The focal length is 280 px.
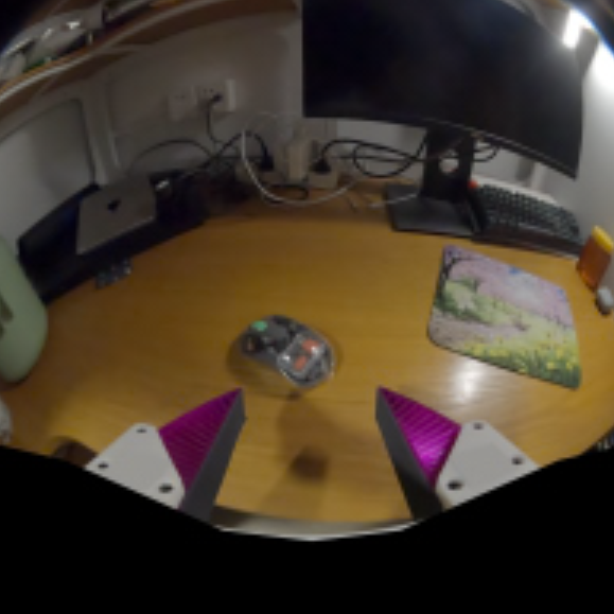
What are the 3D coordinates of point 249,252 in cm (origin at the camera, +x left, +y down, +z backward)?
(8.7, -8.1, -40.9)

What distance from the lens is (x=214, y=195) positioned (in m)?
0.556

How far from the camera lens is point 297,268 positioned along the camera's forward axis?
382mm

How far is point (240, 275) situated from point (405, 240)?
10.50 inches

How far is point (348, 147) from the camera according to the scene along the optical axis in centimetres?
58.5

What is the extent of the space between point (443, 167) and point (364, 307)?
37.5 cm

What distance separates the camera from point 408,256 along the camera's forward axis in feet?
1.307

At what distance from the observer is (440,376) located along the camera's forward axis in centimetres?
26.3

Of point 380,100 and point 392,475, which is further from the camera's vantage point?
point 380,100

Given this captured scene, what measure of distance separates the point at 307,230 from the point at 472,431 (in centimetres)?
40.2

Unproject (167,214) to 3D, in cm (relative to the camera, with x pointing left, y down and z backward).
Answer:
(25.0, -16.0, -43.0)

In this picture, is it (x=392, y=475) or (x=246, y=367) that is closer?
(x=392, y=475)

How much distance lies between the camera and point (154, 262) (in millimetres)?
401

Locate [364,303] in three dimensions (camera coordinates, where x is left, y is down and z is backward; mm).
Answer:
(-70, -4, -335)

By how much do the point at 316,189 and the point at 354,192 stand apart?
0.270ft

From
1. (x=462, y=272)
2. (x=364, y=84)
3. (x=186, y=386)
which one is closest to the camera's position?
(x=186, y=386)

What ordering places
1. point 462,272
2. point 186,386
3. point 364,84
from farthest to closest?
point 462,272 > point 364,84 > point 186,386

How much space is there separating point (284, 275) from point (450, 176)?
39.6cm

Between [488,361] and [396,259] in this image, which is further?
[396,259]

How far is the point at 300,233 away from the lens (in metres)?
0.441

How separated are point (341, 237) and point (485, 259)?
24.8 centimetres

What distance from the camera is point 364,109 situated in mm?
322

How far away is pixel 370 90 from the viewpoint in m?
0.298
